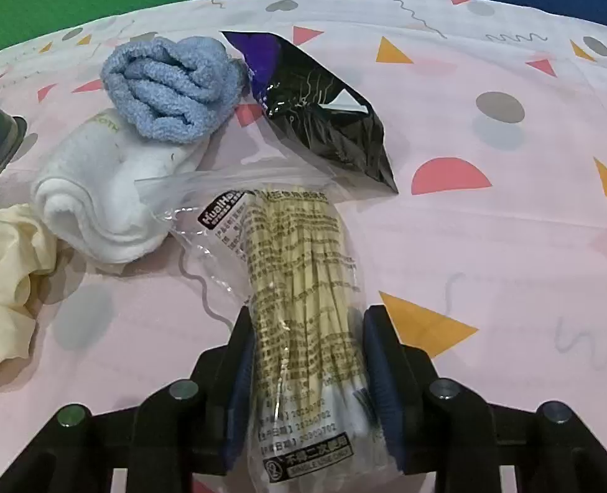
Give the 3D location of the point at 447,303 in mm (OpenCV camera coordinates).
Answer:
(51, 21, 130)

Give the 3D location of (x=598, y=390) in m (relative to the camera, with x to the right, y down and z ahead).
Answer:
(0.104, 0.054, 0.099)

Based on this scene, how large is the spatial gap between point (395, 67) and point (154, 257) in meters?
0.187

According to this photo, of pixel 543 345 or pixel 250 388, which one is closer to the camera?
pixel 250 388

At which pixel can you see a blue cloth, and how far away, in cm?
[174, 84], 15.0 cm

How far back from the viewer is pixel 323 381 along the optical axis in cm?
9.2

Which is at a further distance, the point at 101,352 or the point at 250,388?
the point at 101,352

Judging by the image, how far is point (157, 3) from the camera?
0.376 meters

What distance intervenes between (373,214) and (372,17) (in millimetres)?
218

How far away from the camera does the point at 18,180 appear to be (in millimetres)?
201

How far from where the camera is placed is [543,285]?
0.418 ft

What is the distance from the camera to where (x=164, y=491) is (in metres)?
0.051

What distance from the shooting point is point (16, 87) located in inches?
11.97

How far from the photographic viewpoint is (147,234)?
0.138m

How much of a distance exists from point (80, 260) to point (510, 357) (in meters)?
0.181

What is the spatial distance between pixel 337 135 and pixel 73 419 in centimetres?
13.3

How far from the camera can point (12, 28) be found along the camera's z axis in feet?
1.332

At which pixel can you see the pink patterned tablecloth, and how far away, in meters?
(566,221), 0.143 meters

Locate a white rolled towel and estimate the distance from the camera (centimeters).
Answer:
(99,196), 13.0 centimeters

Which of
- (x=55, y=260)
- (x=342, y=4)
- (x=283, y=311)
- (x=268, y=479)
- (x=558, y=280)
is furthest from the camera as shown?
(x=342, y=4)
